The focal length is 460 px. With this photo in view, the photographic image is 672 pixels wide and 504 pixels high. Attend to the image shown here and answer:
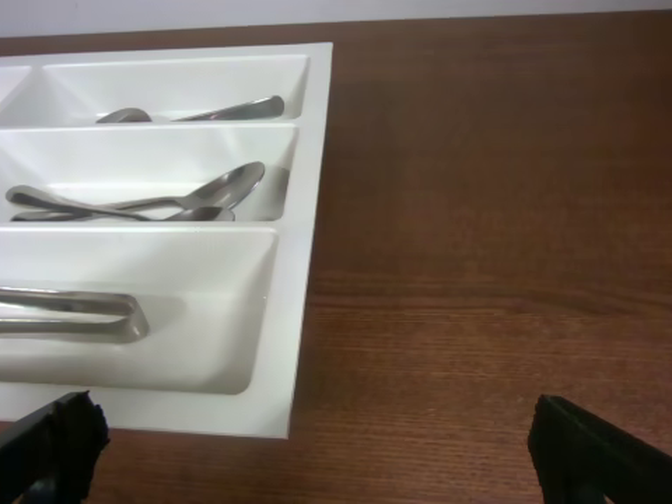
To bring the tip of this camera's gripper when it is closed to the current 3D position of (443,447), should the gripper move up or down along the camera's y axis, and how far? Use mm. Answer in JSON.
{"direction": "down", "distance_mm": 55}

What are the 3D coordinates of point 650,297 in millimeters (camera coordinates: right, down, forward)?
(176, 26, 263)

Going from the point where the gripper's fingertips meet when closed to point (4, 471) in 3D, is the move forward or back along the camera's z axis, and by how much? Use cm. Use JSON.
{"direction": "back", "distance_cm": 3.0}

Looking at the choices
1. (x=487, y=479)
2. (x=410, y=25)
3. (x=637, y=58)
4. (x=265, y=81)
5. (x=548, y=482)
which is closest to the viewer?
(x=548, y=482)

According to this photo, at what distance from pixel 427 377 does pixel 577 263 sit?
12.3 centimetres

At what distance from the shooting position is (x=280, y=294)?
0.210 metres

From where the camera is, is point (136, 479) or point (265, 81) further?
point (265, 81)

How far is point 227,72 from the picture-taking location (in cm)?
38.4

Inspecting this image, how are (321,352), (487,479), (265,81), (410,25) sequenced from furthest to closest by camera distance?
(410,25) > (265,81) > (321,352) > (487,479)

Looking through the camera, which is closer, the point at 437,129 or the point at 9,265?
the point at 9,265

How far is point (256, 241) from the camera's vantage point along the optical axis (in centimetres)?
24.4

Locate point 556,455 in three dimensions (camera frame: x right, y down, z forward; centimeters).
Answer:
(4.2, 3.9, 8.8)

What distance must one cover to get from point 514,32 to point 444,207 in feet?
0.968

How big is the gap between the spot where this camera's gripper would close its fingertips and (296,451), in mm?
131

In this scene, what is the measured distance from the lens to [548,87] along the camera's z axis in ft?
1.369

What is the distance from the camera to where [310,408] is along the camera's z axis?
22.4cm

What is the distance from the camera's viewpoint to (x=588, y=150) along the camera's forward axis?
354mm

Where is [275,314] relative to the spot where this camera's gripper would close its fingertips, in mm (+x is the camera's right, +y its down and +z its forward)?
(-22, -7, 108)

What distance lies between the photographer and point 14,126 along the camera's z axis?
322 mm

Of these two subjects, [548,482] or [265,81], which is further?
[265,81]

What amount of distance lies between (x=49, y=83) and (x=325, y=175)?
0.270 m

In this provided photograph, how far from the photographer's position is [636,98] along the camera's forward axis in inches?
15.78

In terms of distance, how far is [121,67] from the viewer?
0.384 m

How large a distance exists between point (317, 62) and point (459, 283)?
21.2 centimetres

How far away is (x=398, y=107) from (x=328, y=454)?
11.91 inches

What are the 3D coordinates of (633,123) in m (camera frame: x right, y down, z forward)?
(0.239, -0.103, 0.376)

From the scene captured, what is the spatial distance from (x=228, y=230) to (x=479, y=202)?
0.579 feet
